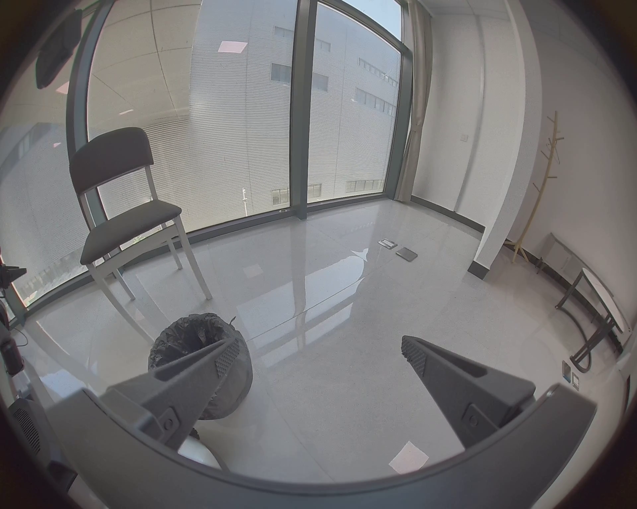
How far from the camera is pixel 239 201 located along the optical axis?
1233mm

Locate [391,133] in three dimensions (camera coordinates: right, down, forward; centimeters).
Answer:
(94.1, -156.0, 182.6)

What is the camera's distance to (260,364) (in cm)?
51.5

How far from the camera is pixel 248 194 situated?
1254 millimetres

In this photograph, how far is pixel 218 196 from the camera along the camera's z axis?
1.109 metres

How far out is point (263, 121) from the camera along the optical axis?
1.025 meters

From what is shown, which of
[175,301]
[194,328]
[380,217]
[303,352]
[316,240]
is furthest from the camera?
[380,217]

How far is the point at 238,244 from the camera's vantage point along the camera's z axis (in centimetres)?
111.2

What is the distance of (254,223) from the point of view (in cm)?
131.9

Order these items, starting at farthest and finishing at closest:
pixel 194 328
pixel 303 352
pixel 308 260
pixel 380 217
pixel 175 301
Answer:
1. pixel 380 217
2. pixel 308 260
3. pixel 175 301
4. pixel 303 352
5. pixel 194 328

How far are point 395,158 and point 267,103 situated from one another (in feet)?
5.675

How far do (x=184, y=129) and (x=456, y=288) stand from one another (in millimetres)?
1931

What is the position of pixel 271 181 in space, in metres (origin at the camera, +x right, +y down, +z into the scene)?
(-0.377, -0.600, 1.317)

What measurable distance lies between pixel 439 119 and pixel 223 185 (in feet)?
8.375

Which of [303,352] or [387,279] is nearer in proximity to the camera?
[303,352]

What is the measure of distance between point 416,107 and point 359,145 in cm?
95.2

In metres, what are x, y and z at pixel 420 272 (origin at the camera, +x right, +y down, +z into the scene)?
(0.632, 0.111, 0.963)

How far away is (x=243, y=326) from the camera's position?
0.628 metres

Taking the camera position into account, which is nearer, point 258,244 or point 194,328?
point 194,328

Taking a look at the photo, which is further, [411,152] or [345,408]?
[411,152]

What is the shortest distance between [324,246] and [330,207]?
73.0cm

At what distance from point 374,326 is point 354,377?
0.776 ft

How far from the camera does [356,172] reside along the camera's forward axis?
1.811m
